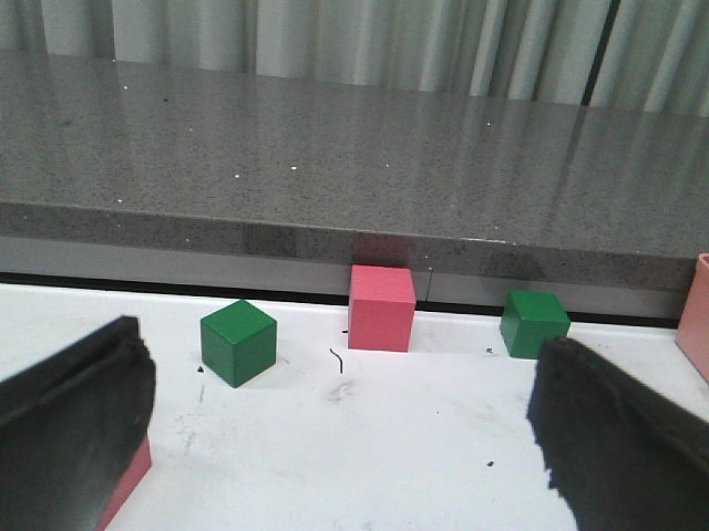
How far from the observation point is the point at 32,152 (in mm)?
637

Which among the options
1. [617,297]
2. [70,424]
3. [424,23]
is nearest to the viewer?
[70,424]

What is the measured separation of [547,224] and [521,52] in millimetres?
624

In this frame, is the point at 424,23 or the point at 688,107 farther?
the point at 688,107

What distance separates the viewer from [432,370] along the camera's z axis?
1.678 ft

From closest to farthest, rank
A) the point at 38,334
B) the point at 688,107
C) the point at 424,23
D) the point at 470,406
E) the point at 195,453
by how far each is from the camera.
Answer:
the point at 195,453 → the point at 470,406 → the point at 38,334 → the point at 424,23 → the point at 688,107

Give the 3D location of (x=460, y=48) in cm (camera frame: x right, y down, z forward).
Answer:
(21.2, -39.0, 110.2)

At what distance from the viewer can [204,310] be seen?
1.828ft

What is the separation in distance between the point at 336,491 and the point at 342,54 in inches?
34.83

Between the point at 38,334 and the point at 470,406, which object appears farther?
the point at 38,334

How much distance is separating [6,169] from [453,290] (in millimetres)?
498

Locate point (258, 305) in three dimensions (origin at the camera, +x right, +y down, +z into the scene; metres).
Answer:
(-0.102, 0.069, 0.574)

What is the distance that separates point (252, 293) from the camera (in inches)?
23.11

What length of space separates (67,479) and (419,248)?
1.599 ft

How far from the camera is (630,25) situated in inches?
41.78

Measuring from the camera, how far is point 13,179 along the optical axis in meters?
0.57

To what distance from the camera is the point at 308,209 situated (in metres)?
0.57

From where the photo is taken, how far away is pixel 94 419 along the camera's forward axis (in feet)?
0.27

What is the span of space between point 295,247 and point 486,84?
0.73 meters

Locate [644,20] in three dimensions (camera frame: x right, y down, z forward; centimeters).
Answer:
(56.2, -42.9, 106.5)

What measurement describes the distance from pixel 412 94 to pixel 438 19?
0.15m

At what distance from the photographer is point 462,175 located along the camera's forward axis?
0.70 meters
